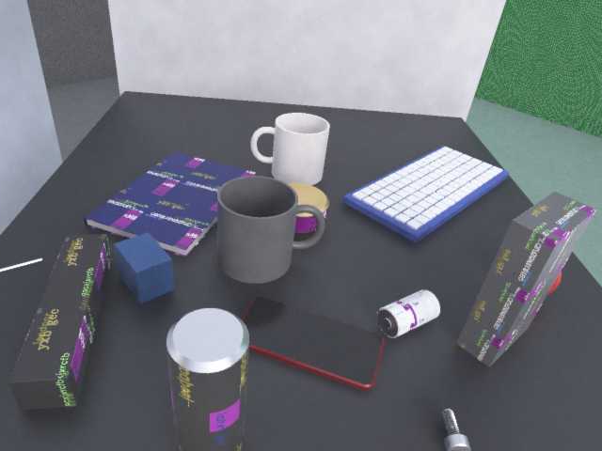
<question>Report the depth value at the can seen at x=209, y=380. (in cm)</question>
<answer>~27.5 centimetres</answer>
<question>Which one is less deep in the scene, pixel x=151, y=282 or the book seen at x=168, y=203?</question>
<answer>Pixel x=151, y=282</answer>
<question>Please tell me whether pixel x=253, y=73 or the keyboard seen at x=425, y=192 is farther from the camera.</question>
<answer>Pixel x=253, y=73</answer>
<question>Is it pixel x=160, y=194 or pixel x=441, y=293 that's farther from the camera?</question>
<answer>Pixel x=160, y=194</answer>
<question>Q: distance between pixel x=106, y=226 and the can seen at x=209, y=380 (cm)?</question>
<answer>~36.7 centimetres</answer>
